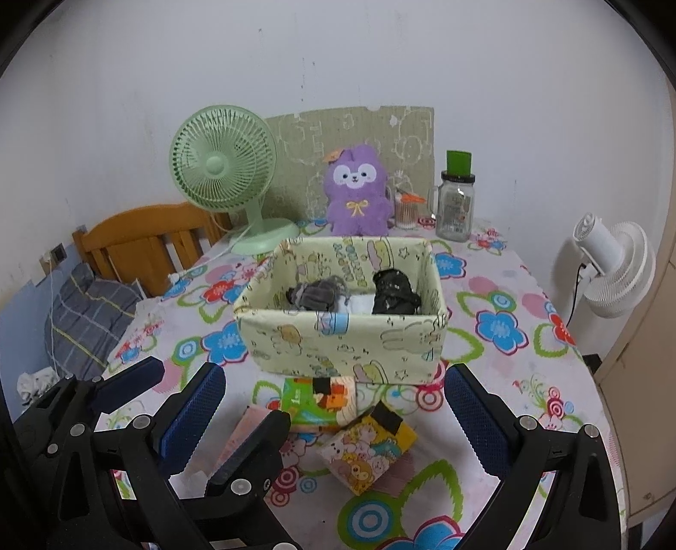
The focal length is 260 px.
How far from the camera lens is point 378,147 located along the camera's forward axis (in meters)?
0.570

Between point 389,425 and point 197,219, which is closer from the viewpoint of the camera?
point 389,425

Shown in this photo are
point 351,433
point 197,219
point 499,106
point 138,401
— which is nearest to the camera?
point 351,433

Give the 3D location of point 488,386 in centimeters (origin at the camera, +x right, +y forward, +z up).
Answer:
(16.5, 23.7, -11.9)

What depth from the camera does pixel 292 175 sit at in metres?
0.636

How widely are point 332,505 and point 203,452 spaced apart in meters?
0.141

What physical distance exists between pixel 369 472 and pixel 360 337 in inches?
4.52

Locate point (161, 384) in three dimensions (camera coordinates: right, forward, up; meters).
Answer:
(-0.235, 0.272, -0.142)

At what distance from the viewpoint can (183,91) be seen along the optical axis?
50.9cm

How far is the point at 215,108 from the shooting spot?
36.2 cm

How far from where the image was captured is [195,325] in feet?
1.211

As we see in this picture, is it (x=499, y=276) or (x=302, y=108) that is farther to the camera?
(x=302, y=108)

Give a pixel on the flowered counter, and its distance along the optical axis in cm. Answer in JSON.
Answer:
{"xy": [499, 296], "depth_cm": 35.9}

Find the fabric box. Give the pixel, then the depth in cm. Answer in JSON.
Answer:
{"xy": [345, 339], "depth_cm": 22.3}

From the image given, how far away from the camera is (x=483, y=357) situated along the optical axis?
0.270 metres

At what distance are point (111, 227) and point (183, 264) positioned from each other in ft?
1.305

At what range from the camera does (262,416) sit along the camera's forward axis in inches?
9.03

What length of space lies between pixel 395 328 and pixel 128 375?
0.651ft

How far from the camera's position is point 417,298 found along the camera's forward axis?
11.48 inches
